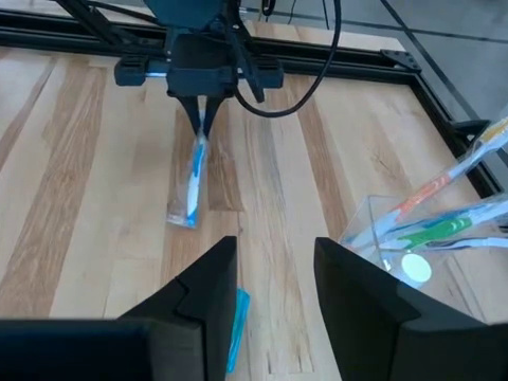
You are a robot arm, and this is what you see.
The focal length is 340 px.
measured fingertip distance to the toothbrush @ column 503, row 130 ... 24.6 centimetres.
